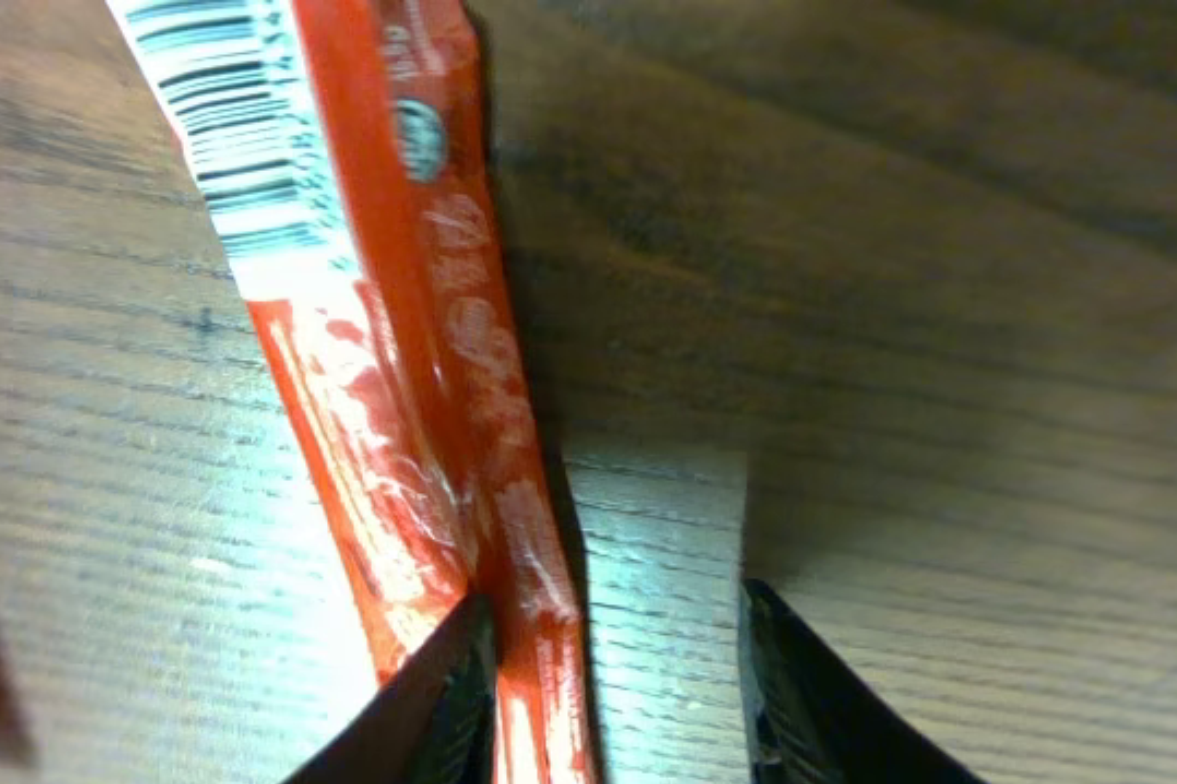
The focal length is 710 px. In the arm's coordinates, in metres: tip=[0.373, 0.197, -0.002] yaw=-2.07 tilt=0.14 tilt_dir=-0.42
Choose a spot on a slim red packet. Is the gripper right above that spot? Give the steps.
Slim red packet: pixel (317, 90)
Spot straight below the gripper: (600, 619)
Error right in the picture ≈ -0.028 m
Error up in the picture ≈ 0.069 m
Picture right, in the arm's axes = (cos(yaw), sin(yaw)) = (cos(-2.07), sin(-2.07)) = (-0.479, -0.878)
Picture up, in the arm's axes = (-sin(yaw), cos(yaw)) = (0.878, -0.479)
Move = error right × picture right + error up × picture up = -0.028 × (-0.479, -0.878) + 0.069 × (0.878, -0.479) = (0.074, -0.008) m
New position = tip + move = (0.373, 0.197) + (0.074, -0.008) = (0.447, 0.189) m
Distance to move = √(0.074² + (-0.008)²) = 0.074 m
Lined up (within 0.02 m)? 0.074 ≥ 0.02, so no
